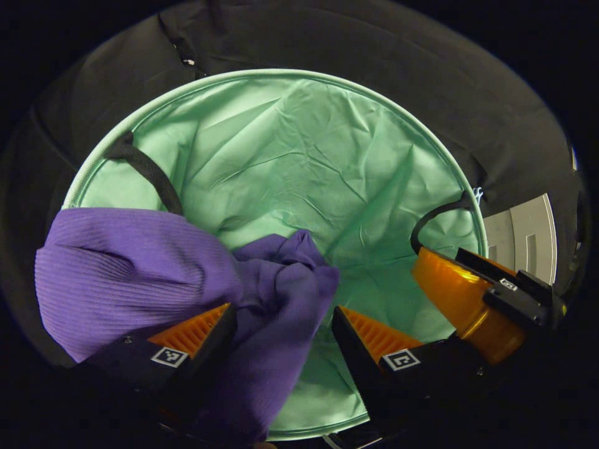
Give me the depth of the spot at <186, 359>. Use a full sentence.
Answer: From the viewpoint of this photo, the spot at <186, 359> is 5.6cm away.
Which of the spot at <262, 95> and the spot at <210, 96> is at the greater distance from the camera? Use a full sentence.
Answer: Of the spot at <262, 95> and the spot at <210, 96>, the more remote from the camera is the spot at <262, 95>.
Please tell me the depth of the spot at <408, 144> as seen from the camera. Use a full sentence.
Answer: Relative to the camera, the spot at <408, 144> sits at a depth of 20.4cm.
